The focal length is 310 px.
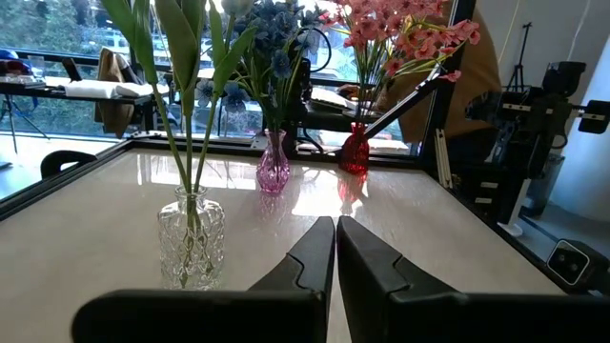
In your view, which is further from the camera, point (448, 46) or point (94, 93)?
point (94, 93)

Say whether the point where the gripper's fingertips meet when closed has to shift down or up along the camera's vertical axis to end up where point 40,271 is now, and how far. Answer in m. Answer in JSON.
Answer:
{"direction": "down", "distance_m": 0.081}

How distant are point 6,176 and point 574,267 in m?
2.87

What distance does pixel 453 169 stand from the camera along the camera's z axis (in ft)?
2.67

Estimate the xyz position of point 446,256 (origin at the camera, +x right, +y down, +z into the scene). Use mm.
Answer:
(194, 115, 429)

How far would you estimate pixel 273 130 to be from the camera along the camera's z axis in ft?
1.78

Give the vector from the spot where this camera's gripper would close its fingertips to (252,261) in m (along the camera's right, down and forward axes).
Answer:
(-0.078, 0.086, 0.264)

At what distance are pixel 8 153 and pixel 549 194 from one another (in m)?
4.64

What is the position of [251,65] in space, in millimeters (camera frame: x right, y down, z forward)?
(-83, -160, 452)

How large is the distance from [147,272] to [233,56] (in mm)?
250

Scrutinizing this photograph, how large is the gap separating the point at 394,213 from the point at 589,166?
317.0cm

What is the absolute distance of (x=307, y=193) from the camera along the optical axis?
0.58 meters

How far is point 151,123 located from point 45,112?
134.0 centimetres

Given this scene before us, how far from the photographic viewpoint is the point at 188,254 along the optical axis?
30.9 cm

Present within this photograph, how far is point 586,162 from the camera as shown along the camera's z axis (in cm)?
270.7

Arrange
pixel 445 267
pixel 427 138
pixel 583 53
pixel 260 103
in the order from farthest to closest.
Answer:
pixel 583 53 → pixel 427 138 → pixel 260 103 → pixel 445 267

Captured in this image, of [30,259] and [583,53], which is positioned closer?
[30,259]

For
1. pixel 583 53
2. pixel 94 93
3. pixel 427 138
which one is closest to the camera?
pixel 427 138

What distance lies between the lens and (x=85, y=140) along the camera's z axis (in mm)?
2777

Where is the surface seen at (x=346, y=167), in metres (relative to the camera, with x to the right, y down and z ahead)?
(0.093, -0.018, 0.747)

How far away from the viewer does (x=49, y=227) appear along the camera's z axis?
38.5 cm

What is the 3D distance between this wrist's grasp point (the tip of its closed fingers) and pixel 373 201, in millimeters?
484

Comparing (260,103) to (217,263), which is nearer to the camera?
(217,263)

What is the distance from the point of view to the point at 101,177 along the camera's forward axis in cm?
53.3

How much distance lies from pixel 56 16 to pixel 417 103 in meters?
3.20

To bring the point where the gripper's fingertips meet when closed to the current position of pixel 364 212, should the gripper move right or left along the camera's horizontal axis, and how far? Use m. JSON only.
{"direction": "right", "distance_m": 0.087}

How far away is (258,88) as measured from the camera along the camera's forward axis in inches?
18.96
